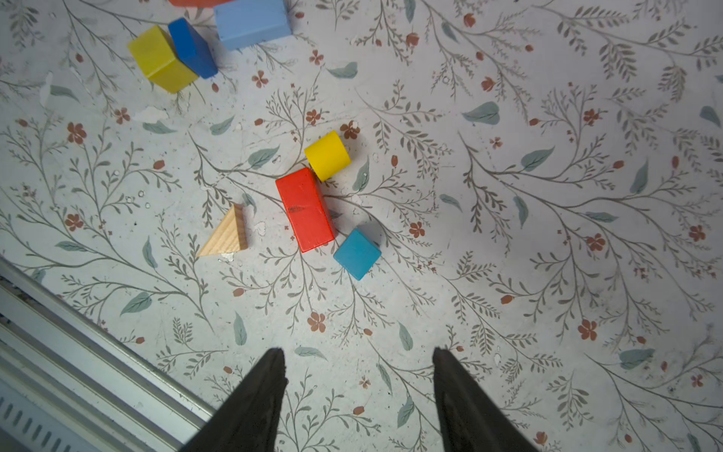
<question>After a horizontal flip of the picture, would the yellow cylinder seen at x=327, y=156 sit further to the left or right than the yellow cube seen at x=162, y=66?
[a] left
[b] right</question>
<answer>[a]</answer>
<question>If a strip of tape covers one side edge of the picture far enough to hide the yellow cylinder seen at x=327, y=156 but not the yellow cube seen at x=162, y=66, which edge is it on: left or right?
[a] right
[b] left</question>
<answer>[a]</answer>
